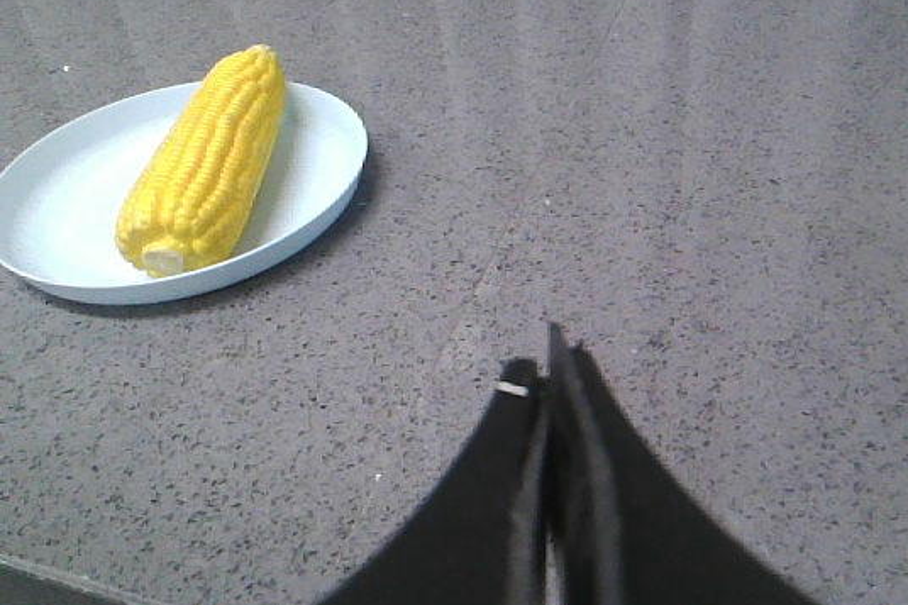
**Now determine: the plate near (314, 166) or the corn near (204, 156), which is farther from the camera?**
The plate

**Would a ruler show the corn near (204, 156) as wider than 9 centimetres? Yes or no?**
No

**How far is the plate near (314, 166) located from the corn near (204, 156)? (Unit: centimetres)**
6.9 centimetres

